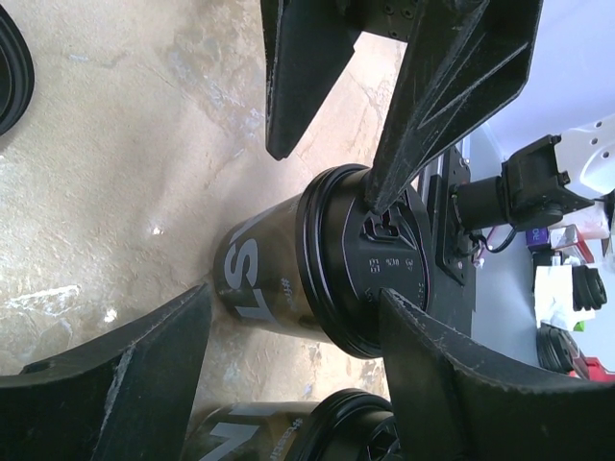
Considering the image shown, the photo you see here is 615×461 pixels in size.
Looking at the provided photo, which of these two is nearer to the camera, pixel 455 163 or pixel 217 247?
pixel 217 247

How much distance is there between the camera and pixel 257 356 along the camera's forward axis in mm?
231

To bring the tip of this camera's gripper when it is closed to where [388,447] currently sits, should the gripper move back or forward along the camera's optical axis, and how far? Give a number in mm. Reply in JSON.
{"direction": "back", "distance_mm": 20}

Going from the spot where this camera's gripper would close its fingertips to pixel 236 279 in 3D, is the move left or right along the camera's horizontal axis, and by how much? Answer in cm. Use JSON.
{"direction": "left", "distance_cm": 3.1}

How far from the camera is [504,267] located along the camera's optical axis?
640 millimetres

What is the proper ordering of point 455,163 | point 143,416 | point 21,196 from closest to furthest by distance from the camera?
point 143,416 < point 21,196 < point 455,163

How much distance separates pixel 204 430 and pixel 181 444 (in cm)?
7.3

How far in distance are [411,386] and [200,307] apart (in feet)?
0.24

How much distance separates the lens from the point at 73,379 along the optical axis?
63 millimetres

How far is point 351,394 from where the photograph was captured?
5.99 inches

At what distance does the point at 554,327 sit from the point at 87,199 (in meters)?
0.81

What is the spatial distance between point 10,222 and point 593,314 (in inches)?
35.68

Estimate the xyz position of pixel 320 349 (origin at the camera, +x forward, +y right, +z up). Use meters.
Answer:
(0.276, 0.005, -0.085)

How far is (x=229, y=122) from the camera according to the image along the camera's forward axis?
0.25 m

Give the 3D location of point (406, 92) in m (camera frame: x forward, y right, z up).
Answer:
(0.122, 0.031, 0.046)

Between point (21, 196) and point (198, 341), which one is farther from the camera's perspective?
point (21, 196)

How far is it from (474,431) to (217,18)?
283mm

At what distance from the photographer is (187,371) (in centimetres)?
11.8

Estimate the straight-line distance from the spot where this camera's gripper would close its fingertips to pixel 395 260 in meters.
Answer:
0.05

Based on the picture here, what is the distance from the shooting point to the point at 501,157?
75.4cm

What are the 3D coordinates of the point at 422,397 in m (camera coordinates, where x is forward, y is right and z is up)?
(0.090, 0.026, -0.039)

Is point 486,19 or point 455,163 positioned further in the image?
point 455,163

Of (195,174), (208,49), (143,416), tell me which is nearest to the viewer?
(143,416)

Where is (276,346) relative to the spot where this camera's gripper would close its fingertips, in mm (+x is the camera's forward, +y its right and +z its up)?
(96, -16, -49)

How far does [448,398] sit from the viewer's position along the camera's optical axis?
2.89 inches

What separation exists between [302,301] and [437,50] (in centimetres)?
10.0

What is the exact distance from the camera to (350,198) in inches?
5.98
